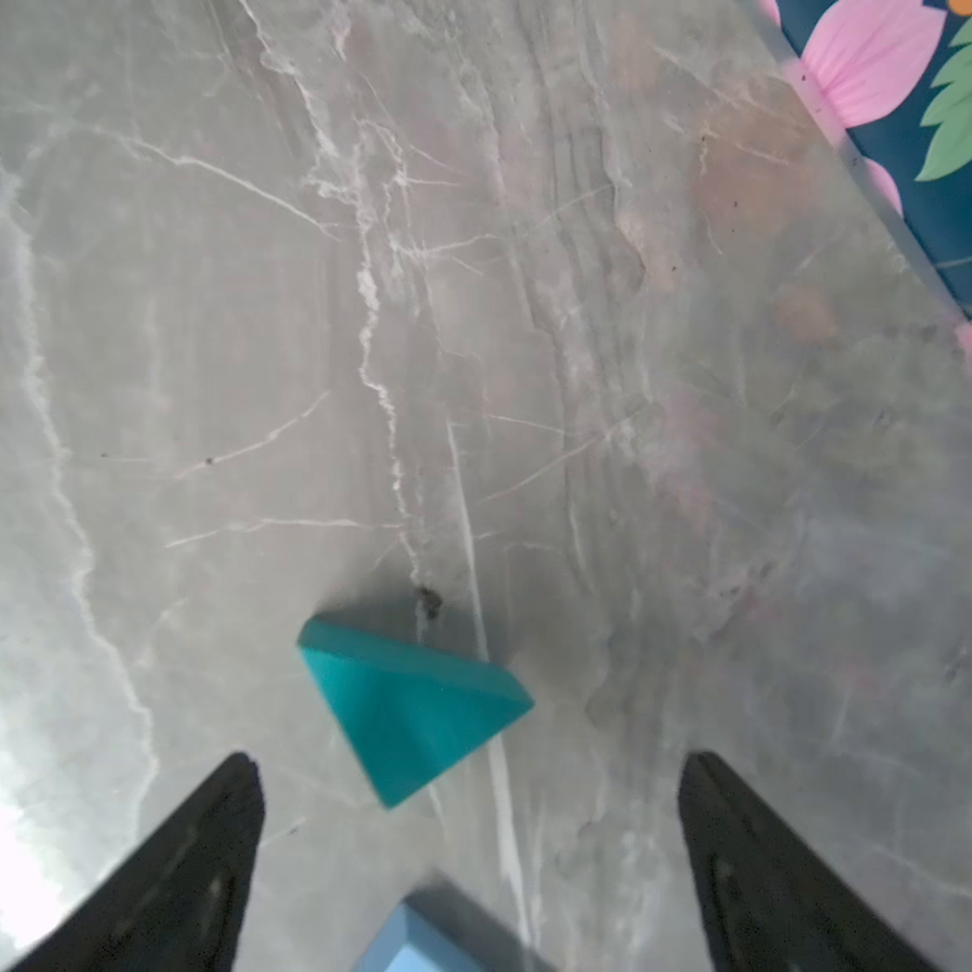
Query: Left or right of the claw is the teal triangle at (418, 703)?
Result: Left.
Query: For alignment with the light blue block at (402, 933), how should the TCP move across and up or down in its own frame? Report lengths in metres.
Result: 0.015 m to the left / 0.072 m down.
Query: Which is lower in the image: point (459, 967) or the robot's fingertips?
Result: Point (459, 967).
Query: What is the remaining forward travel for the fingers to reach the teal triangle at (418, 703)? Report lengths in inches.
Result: About 1.1 in.
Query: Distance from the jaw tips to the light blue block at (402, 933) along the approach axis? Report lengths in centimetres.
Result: About 1.4 cm.
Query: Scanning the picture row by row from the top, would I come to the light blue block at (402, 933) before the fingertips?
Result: No.
